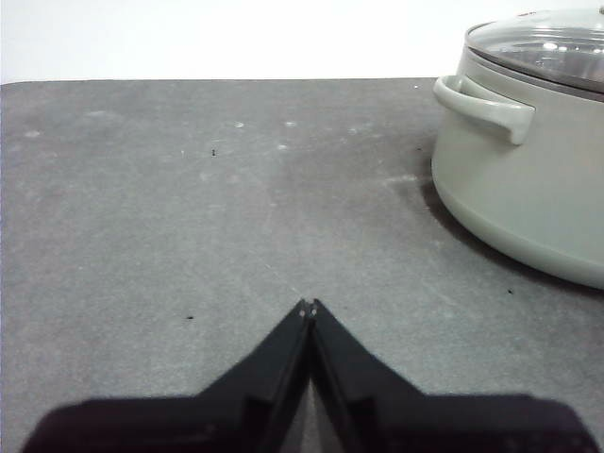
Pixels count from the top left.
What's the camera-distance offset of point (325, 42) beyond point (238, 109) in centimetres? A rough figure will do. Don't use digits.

eleven centimetres

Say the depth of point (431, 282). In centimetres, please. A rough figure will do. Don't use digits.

thirty-one centimetres

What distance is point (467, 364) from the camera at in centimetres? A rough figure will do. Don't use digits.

twenty-five centimetres

